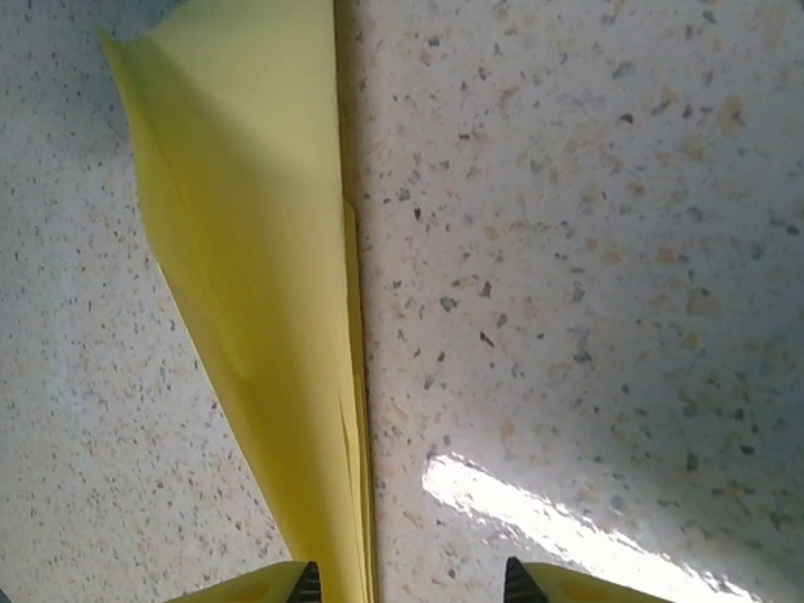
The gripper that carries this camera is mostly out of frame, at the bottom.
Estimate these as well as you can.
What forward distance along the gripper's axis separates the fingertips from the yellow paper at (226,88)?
11 cm
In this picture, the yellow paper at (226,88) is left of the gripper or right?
left
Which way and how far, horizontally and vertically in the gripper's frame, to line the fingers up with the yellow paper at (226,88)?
left 5 cm / up 7 cm
